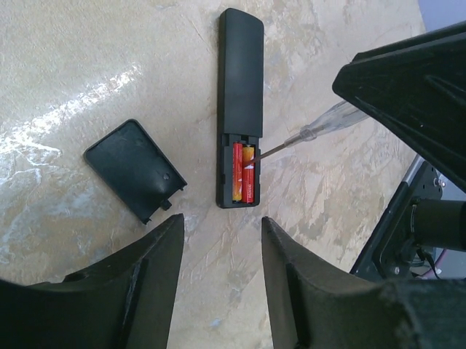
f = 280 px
**Question:** my fingertips and the red battery at (237, 145), less than 4.7 cm apart? Answer yes or no.
**Answer:** No

